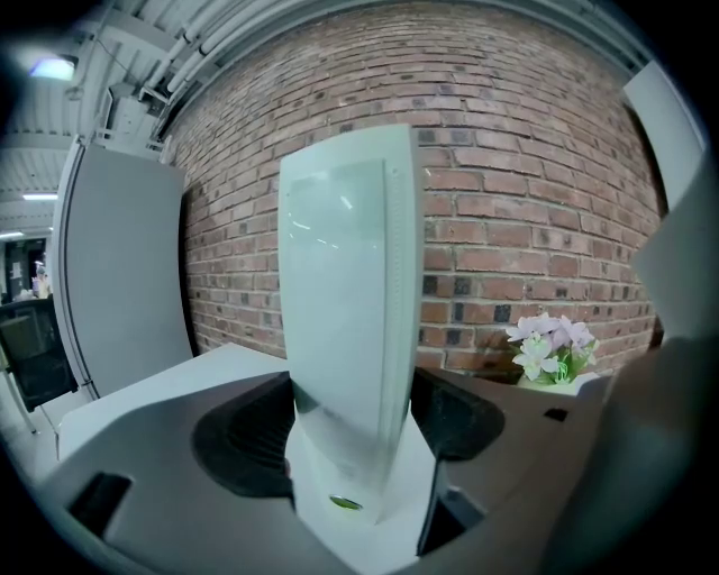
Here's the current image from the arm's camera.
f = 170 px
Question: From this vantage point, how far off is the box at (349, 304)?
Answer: 5.6 cm

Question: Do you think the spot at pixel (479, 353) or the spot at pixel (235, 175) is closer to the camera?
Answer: The spot at pixel (479, 353)

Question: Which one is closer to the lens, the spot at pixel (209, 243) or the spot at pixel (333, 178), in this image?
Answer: The spot at pixel (333, 178)

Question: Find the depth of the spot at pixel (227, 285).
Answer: 53.7 cm

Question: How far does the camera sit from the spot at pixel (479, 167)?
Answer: 28.5 cm

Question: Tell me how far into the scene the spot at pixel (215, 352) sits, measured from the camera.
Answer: 46.0 cm

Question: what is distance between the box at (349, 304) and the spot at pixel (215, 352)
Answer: 67.0 cm

